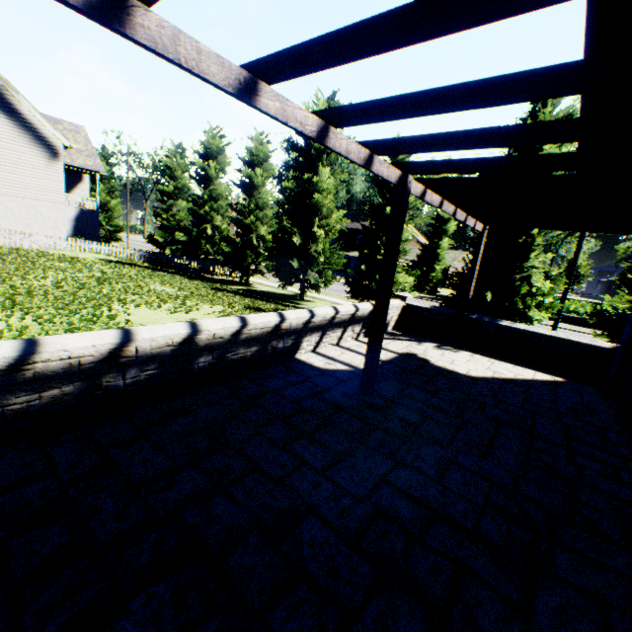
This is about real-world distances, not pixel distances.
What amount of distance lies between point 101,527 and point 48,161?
2355 cm

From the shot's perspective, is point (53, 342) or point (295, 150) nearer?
point (53, 342)

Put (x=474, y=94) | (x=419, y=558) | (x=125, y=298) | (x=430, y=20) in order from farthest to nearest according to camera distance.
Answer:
(x=125, y=298), (x=419, y=558), (x=474, y=94), (x=430, y=20)

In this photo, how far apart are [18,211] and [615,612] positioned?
25436 mm

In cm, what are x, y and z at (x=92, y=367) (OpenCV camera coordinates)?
(-229, 53, 324)

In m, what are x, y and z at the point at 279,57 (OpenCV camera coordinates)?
(-0.23, -1.66, 2.03)

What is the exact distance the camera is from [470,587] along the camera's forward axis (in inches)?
80.8

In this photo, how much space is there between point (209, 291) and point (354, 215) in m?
63.4

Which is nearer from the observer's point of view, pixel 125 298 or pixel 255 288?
pixel 125 298

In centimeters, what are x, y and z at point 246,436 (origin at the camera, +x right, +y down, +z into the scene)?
(-72, 126, 329)

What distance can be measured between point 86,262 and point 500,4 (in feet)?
61.7

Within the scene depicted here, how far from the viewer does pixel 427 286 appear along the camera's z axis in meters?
35.2

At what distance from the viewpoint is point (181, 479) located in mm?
2615

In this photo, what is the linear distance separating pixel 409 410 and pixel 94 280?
1135cm

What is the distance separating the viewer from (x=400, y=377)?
5.48 m

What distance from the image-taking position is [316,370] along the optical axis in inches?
208

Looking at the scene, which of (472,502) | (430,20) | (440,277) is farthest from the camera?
(440,277)

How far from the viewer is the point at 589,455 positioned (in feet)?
12.5

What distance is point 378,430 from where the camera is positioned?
3.75 metres

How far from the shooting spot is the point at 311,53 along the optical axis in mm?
1875

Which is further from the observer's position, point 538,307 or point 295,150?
point 295,150

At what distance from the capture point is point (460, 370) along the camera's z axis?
20.6 feet

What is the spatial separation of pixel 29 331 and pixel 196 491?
5.15m
